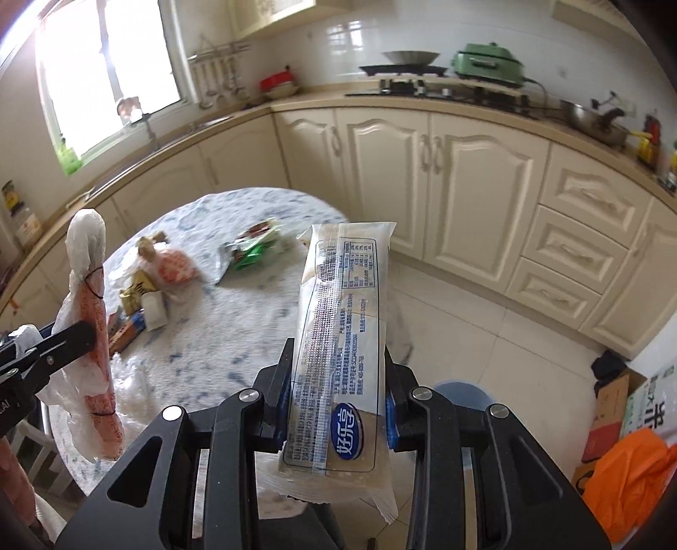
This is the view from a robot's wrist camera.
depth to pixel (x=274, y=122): 1.13 m
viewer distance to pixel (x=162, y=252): 0.28 m
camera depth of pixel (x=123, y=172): 0.74 m
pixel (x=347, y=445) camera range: 0.07 m
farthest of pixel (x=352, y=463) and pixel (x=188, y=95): pixel (x=188, y=95)
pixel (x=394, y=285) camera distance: 1.18 m
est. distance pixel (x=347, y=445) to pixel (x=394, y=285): 1.15 m
